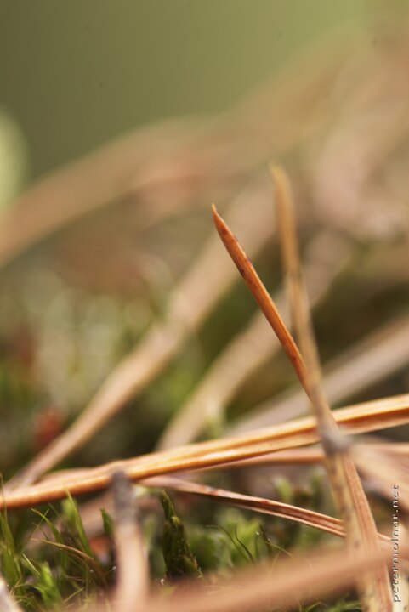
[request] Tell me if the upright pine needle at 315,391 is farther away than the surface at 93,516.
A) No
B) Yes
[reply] A) No
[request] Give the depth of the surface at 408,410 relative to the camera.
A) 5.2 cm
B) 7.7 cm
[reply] B) 7.7 cm
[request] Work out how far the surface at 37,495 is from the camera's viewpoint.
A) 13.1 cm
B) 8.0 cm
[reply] B) 8.0 cm
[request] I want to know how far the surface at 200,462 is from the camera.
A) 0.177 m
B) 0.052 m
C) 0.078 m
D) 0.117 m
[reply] C) 0.078 m
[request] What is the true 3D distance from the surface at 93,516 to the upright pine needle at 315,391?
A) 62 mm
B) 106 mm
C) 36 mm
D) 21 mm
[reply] C) 36 mm
